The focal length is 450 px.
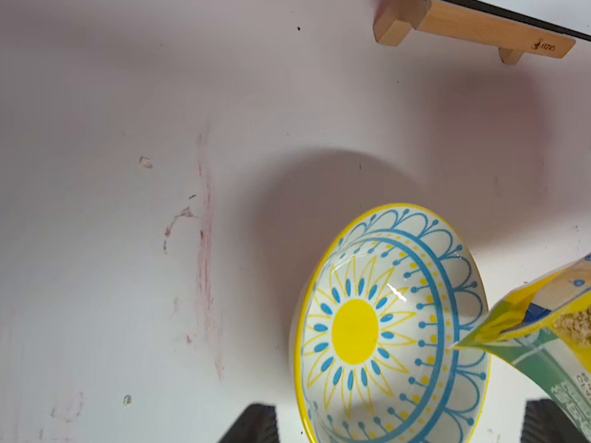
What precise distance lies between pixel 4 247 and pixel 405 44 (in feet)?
0.826

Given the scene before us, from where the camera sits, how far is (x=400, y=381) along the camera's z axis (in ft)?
0.816

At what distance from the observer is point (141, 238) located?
0.215 meters

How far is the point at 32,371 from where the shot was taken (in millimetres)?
194

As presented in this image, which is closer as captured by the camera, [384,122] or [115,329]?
[115,329]

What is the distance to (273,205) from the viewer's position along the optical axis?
247 millimetres

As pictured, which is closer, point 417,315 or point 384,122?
point 417,315

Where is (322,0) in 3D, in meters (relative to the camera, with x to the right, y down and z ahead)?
(0.017, -0.132, 0.277)

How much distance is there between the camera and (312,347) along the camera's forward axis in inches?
9.44

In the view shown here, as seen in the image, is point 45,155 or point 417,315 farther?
point 417,315

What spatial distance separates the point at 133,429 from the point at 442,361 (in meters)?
0.145

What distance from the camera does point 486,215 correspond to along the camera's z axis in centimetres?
33.5

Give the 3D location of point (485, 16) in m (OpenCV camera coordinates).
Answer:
(0.125, -0.128, 0.268)

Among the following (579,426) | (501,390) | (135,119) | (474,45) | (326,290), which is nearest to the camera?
(579,426)

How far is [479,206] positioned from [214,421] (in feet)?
0.741

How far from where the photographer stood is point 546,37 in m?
0.312

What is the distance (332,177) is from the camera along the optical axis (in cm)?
26.7

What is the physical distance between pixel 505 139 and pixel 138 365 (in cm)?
31.1

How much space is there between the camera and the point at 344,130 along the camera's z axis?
27.5 cm

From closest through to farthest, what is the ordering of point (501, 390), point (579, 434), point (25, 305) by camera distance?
point (579, 434) → point (25, 305) → point (501, 390)

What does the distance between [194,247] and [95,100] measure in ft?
0.236

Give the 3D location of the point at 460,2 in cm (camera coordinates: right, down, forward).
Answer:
(10.6, -13.4, 26.6)

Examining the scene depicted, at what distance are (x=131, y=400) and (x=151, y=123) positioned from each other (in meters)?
0.109
